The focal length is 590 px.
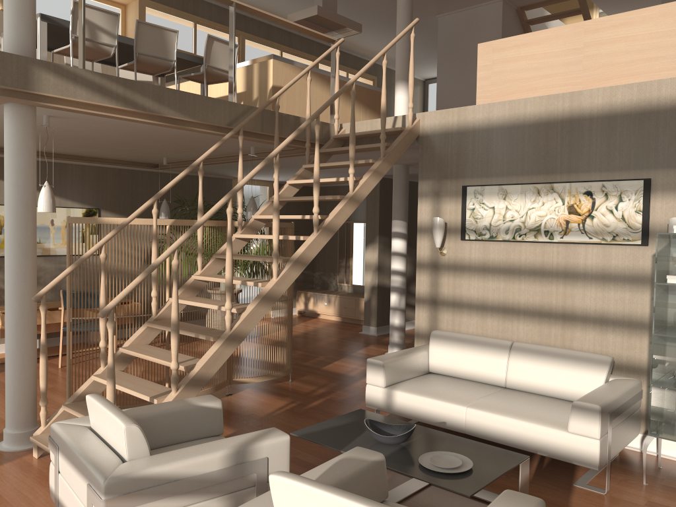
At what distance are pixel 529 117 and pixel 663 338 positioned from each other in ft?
6.65

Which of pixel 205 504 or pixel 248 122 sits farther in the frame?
pixel 248 122

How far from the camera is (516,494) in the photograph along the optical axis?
7.40 ft

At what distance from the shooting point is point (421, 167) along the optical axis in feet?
18.2

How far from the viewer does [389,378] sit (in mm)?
4528

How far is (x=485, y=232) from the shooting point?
5099mm

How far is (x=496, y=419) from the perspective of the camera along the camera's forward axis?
12.7ft

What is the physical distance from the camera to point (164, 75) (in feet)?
23.1

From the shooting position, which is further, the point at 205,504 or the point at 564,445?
the point at 564,445

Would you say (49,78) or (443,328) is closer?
(49,78)

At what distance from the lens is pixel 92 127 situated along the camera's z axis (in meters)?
5.40

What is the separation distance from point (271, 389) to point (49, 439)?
9.61ft

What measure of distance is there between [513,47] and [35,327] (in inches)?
176

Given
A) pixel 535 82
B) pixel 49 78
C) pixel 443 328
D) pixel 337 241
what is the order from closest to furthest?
pixel 49 78, pixel 535 82, pixel 443 328, pixel 337 241

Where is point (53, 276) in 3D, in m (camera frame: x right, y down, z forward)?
(-3.65, 0.29, 7.50)

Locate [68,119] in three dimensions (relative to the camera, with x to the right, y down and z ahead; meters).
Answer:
(-2.30, -1.14, 5.01)

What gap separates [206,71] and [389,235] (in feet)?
13.1

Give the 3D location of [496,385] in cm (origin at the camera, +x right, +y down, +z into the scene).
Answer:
(123, 102, 452)

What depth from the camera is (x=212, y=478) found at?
2.59m

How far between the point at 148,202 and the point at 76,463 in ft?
7.65

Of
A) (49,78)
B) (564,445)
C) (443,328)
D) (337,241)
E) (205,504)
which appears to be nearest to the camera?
(205,504)

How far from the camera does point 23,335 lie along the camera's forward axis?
409cm

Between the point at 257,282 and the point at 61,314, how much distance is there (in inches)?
134
